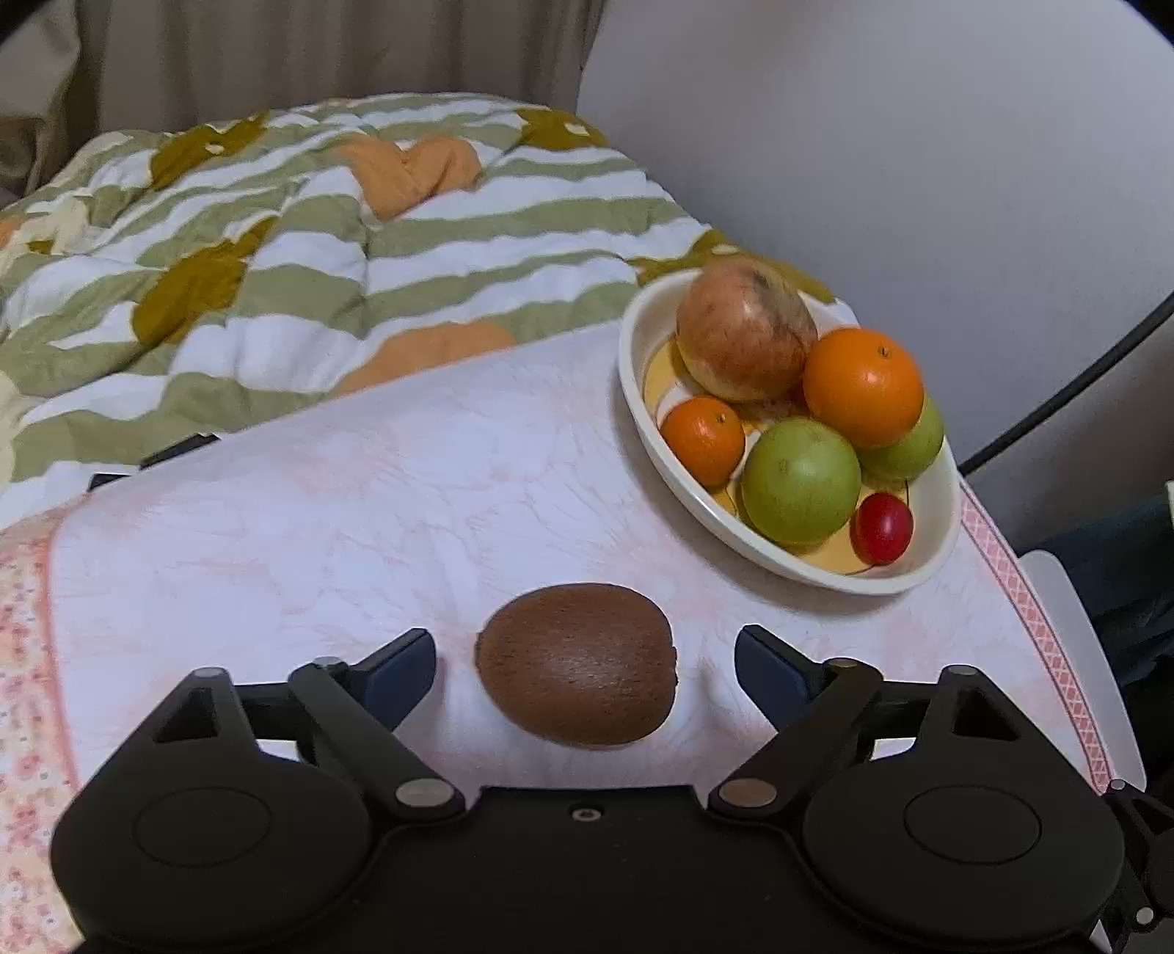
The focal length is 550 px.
**Question:** Tell me how wide the brown kiwi is. Answer in mm.
**Answer:** Around 59 millimetres.

**Question:** Nearer to camera: the striped flowered quilt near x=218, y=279, or the brown kiwi?
**Answer:** The brown kiwi.

**Question:** Along the viewing direction, how far away is the white fruit bowl? Answer in mm.
**Answer:** Around 257 millimetres.

